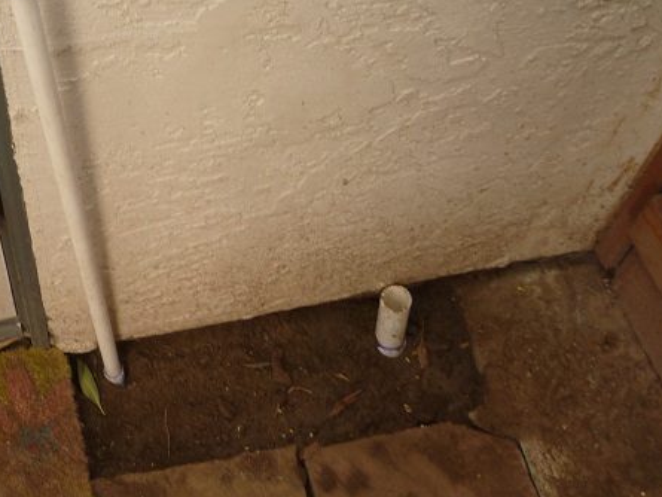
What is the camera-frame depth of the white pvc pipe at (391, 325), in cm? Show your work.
Edges: (399, 285), (385, 357)
Real size parallel to the image plane ~ 10.4 cm
Size in pixels = sqrt((399 - 385)**2 + (357 - 285)**2) = 73 px
Focal length ~ 1030 px
Depth = focal length * real size / size in pixels = 1030 * 10.4 / 73 = 146.7 cm
